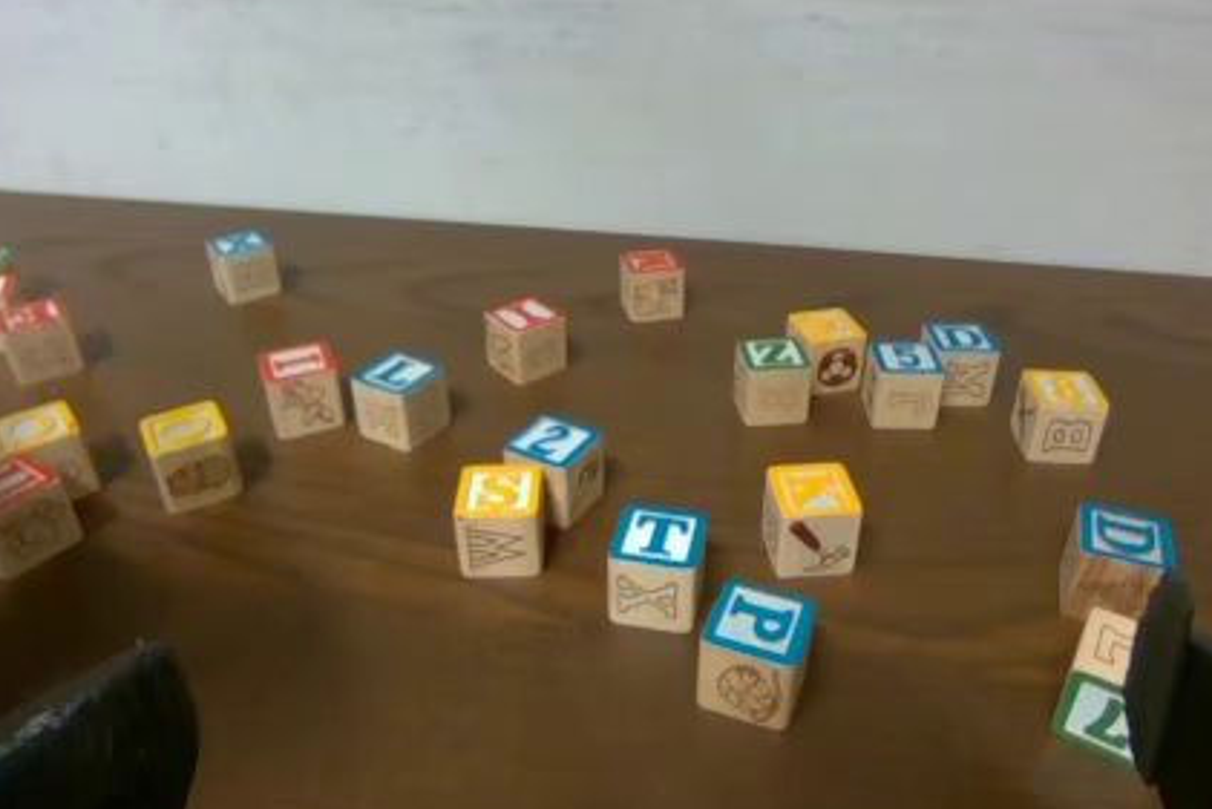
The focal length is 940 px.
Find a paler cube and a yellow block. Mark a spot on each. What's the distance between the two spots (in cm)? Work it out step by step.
Paler cube: at (816, 508), depth ≈ 34.1 cm
Yellow block: at (502, 487), depth ≈ 34.6 cm
Gap in the image plane ≈ 11.5 cm
Depth gap = 34.6 - 34.1 = 0.5 cm
Total distance = sqrt(gap in the image plane^2 + depth gap^2) = sqrt(11.5^2 + 0.5^2) = 11.5 cm
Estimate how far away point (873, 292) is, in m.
0.56
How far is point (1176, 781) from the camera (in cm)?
8.6
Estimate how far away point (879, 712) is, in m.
0.30
